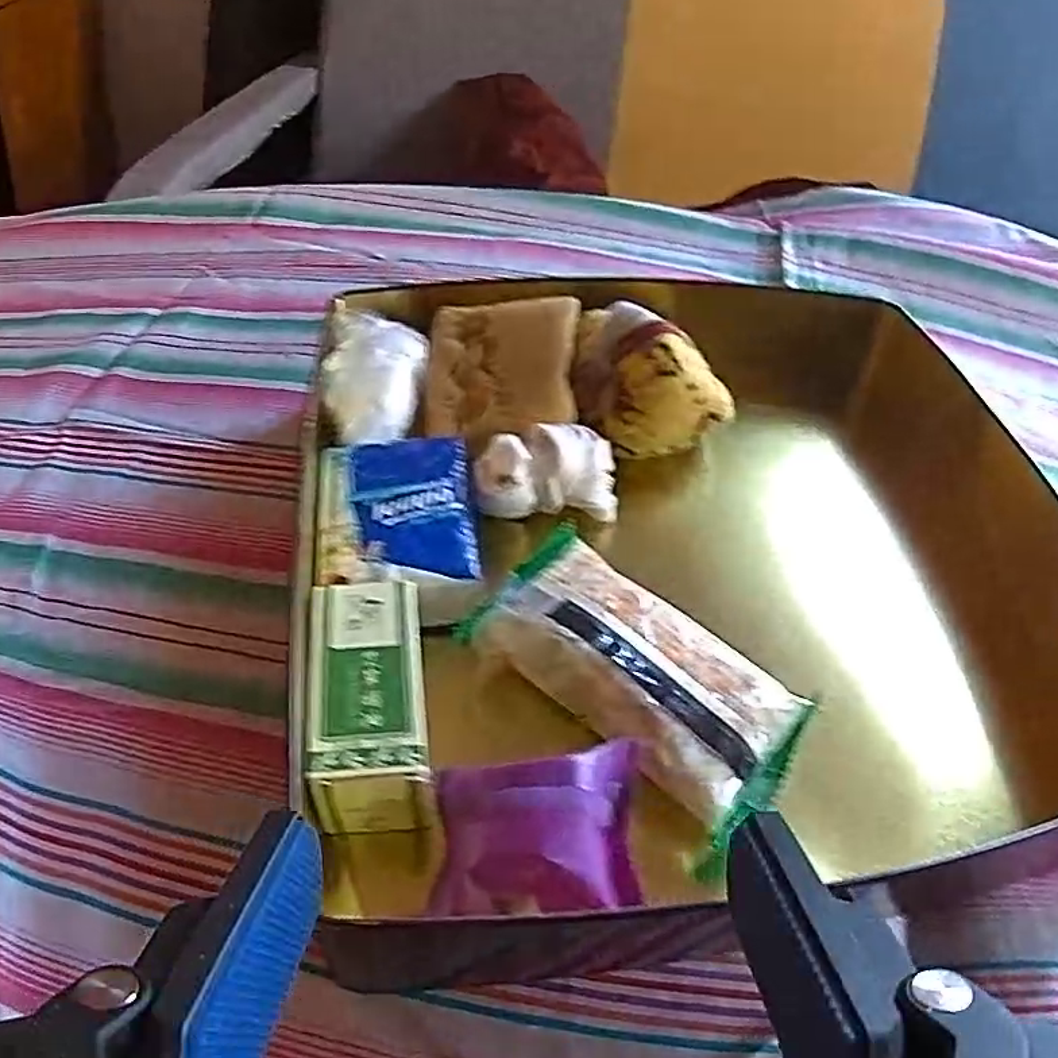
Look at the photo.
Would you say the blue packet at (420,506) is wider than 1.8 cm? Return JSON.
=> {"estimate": true}
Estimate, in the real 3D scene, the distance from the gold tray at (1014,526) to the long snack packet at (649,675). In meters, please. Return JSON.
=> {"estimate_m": 0.185}
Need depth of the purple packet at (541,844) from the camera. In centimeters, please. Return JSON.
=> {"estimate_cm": 19.4}
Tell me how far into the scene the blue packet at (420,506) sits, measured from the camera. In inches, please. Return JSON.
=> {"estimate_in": 11.1}
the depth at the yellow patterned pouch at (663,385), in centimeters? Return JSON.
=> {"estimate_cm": 30.6}
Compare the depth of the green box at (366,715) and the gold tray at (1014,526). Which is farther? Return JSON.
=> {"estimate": "gold tray"}
